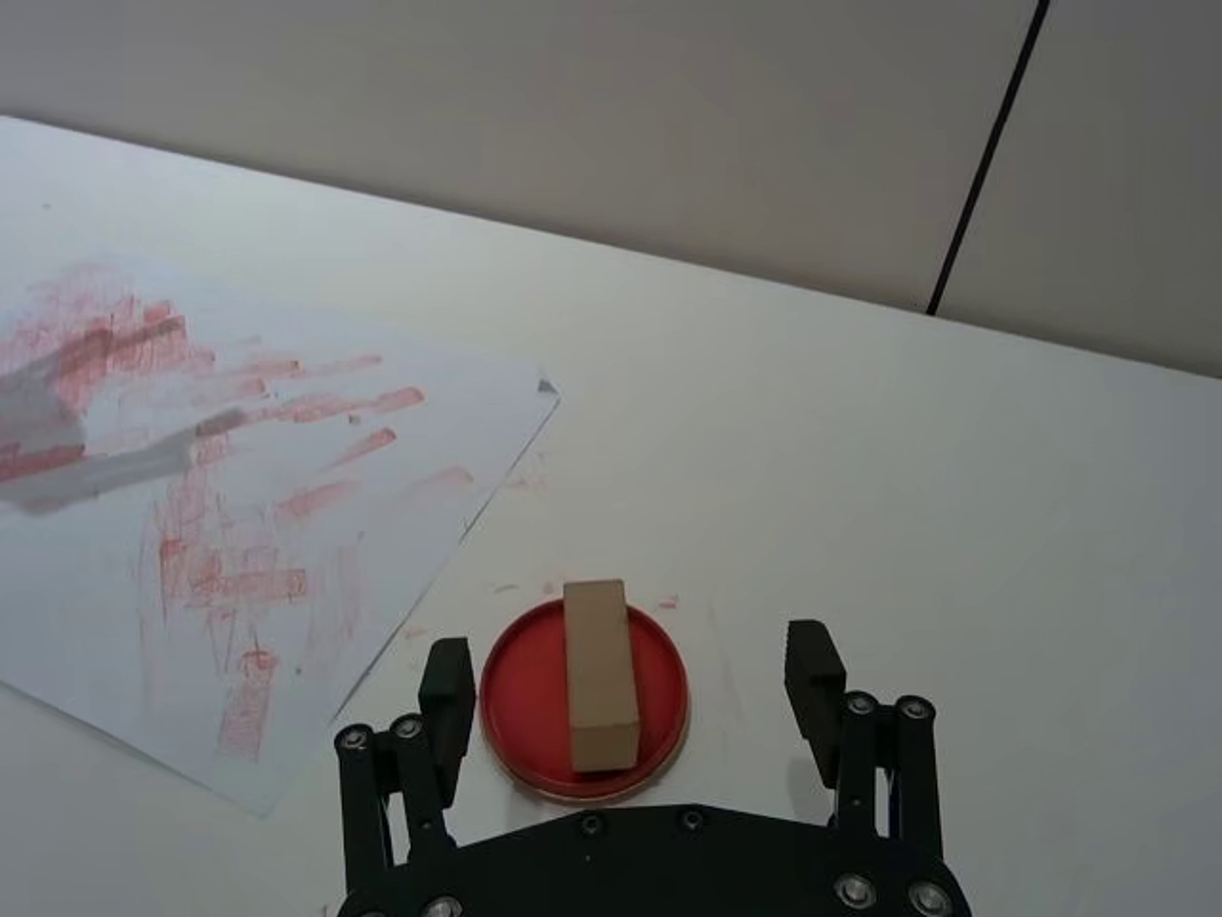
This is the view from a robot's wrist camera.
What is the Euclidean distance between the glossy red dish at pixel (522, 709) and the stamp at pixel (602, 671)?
4 cm
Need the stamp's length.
6 cm
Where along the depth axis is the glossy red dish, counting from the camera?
24 cm
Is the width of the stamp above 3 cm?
no
